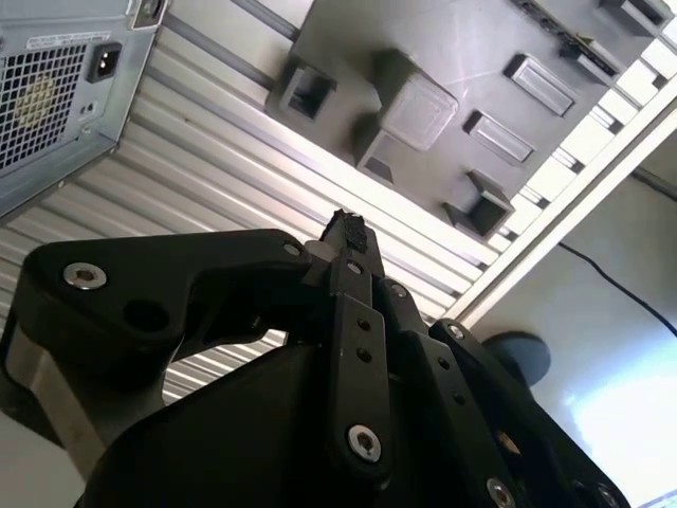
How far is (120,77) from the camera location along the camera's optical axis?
0.301m

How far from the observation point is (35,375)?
7.1cm

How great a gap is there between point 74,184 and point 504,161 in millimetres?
364

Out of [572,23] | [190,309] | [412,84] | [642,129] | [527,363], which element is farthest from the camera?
[527,363]

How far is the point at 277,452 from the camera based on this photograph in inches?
2.48

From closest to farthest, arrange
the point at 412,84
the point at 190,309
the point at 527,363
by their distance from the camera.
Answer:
the point at 190,309 → the point at 412,84 → the point at 527,363

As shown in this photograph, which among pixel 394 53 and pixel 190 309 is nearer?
pixel 190 309

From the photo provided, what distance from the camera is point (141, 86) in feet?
1.042

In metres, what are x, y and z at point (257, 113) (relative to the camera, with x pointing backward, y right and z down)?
(-0.329, -0.063, -0.110)

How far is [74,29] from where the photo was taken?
0.645ft

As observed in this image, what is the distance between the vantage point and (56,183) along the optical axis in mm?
263

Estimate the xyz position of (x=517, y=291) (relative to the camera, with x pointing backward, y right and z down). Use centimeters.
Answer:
(-142.8, 61.8, 13.1)

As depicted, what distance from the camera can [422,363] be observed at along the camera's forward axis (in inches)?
3.49

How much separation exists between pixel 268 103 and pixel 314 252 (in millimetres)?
234

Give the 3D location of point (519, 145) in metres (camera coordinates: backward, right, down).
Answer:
(-0.329, 0.144, -0.085)

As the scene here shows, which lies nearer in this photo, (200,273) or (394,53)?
(200,273)

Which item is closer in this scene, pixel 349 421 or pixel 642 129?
pixel 349 421

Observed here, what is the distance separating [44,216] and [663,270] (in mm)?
1714

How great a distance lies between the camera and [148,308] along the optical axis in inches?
2.81

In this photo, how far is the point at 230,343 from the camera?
99 mm

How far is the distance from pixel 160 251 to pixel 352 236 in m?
0.072

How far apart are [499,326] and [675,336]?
0.703 meters

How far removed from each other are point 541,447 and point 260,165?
309 millimetres
